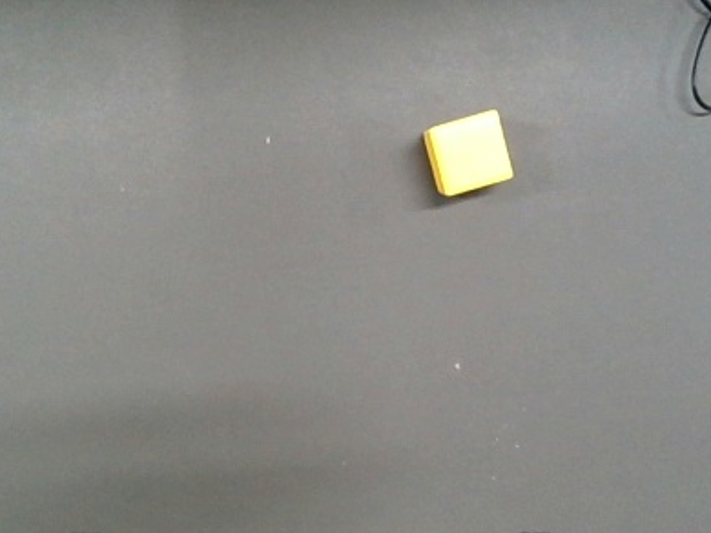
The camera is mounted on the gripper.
(1) Say the depth of the block at pixel (467, 146).
Solution: 498mm
(2) How wide should I open the fingers to get around the block at pixel (467, 146)?
Solution: 55mm
